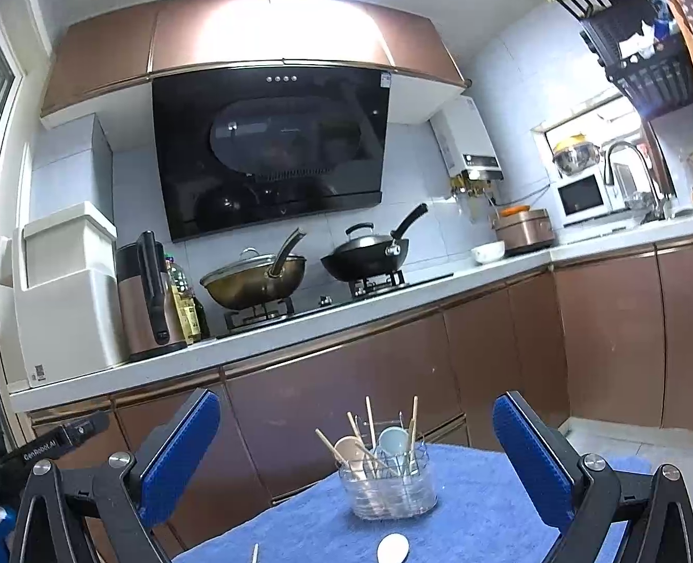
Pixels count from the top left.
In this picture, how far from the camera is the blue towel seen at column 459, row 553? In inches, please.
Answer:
Somewhere near 11.3 in.
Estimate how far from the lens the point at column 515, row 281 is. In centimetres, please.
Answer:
Roughly 95.2 cm.
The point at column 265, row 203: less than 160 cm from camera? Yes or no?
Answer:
yes
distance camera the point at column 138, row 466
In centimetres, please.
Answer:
6.6 cm or so.
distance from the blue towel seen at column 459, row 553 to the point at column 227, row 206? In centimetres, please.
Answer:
It comes to 117.8 cm.
